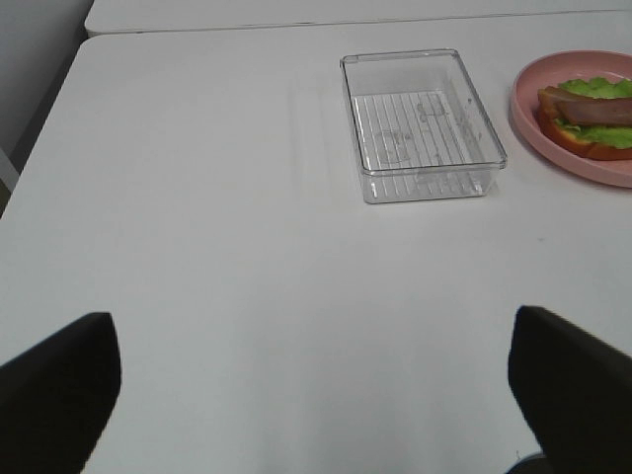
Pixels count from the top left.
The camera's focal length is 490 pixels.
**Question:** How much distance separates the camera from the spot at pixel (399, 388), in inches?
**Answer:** Approx. 13.9 in.

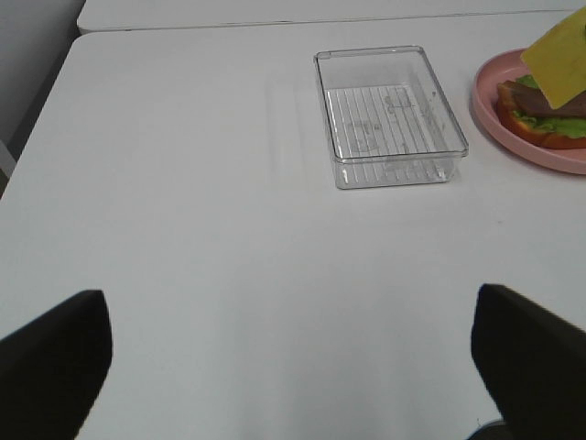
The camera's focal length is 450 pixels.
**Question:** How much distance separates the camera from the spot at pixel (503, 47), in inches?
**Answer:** Approx. 25.2 in.

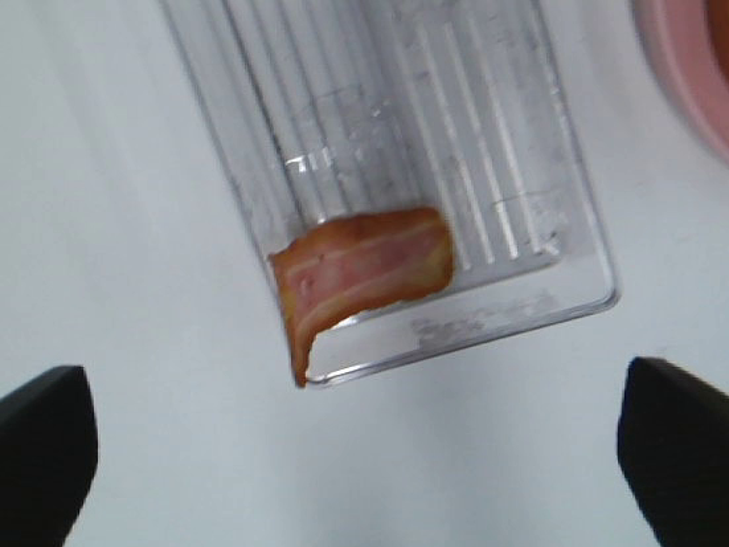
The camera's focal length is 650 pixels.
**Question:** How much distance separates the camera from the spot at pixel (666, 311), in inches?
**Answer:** Approx. 12.0 in.

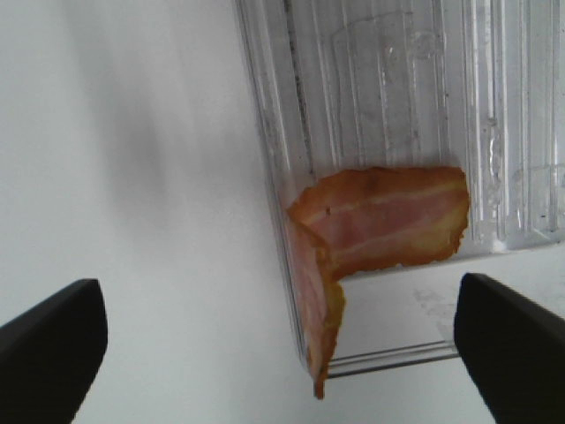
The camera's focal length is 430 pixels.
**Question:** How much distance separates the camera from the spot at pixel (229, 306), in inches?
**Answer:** Approx. 7.6 in.

